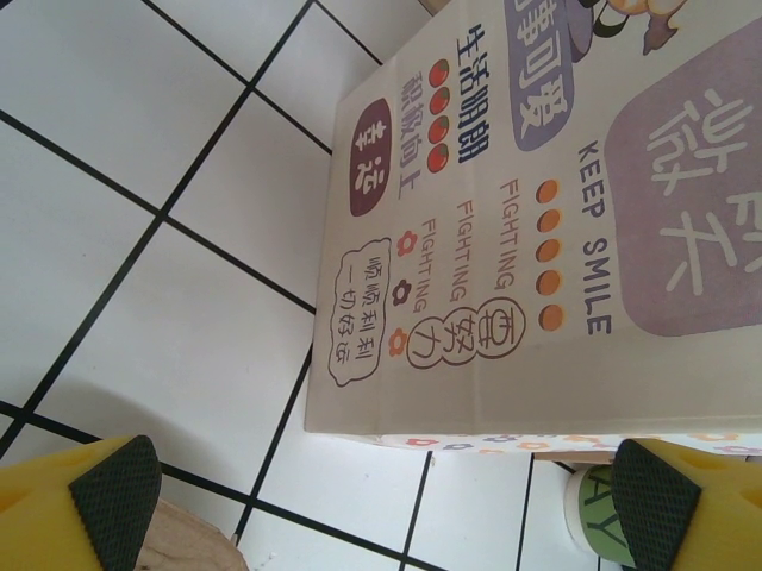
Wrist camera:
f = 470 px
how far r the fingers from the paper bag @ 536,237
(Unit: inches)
4
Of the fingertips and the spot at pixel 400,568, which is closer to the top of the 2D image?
the fingertips
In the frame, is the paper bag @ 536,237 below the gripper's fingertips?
no
